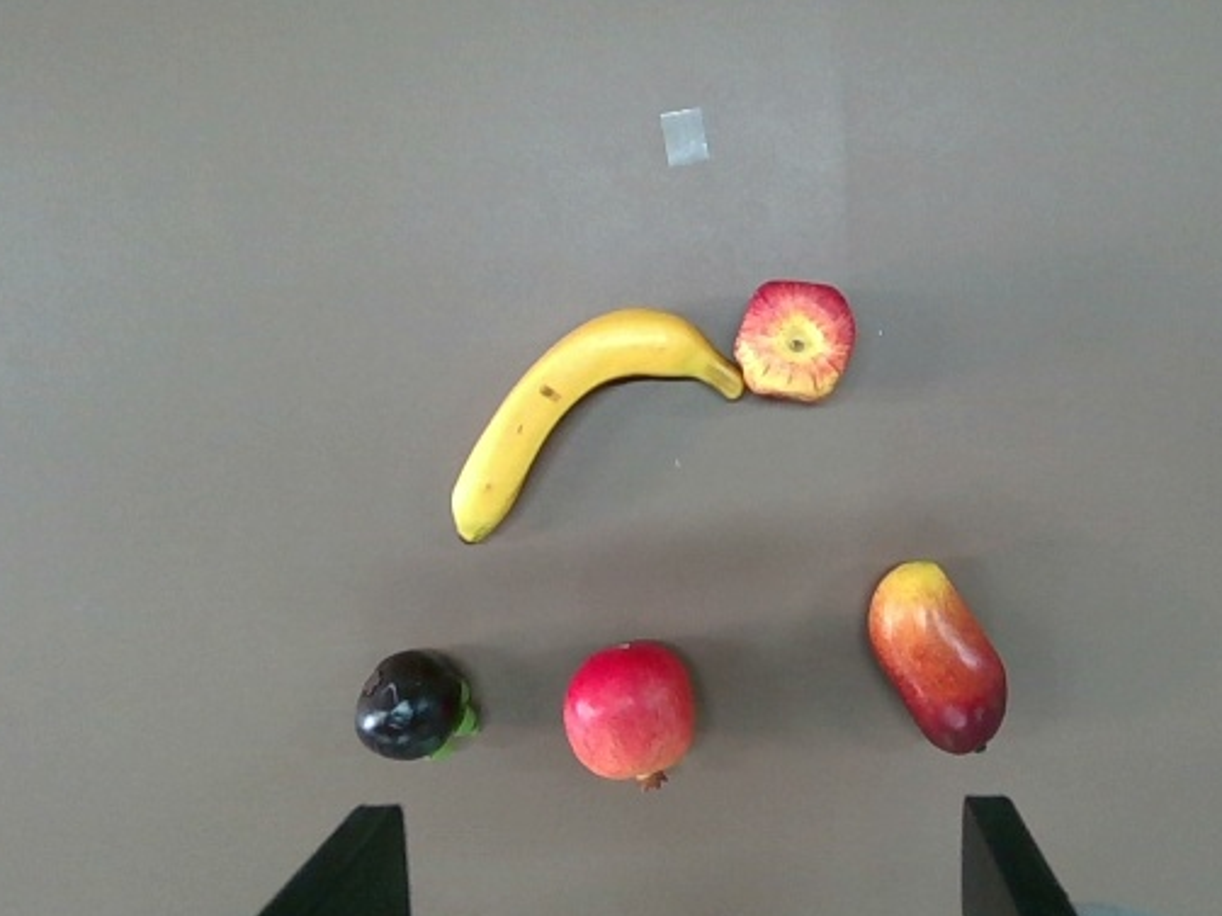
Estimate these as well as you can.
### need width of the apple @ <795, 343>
2.4 in

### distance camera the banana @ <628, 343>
20.4 in

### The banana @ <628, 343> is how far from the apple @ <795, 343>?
3.7 in

